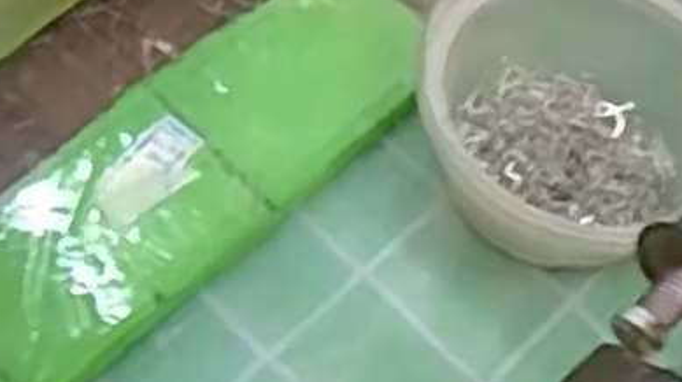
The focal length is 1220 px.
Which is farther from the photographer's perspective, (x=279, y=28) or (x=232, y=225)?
(x=279, y=28)

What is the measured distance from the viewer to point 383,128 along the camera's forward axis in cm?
37.7

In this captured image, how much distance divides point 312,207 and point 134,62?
79mm

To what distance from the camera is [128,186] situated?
1.153 ft

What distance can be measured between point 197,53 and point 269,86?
26mm

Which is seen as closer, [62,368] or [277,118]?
[62,368]

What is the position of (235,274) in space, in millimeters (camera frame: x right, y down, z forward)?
(-30, 23, 348)

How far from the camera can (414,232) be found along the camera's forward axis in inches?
14.52

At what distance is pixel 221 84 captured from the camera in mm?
373

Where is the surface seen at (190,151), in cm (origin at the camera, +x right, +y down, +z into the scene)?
(-4.4, -1.2, 36.0)

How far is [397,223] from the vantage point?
37.0cm

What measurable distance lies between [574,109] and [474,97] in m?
0.030

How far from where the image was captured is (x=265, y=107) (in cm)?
37.0

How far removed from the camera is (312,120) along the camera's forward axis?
1.207 ft

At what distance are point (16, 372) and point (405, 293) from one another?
0.362 ft

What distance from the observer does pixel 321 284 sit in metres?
0.354

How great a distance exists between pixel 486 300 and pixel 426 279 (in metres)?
0.018

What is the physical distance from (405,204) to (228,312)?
0.216 ft

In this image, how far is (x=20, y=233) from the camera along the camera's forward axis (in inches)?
13.36

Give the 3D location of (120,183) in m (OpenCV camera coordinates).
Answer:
(-0.063, -0.002, 0.351)

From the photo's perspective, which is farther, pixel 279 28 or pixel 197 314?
pixel 279 28
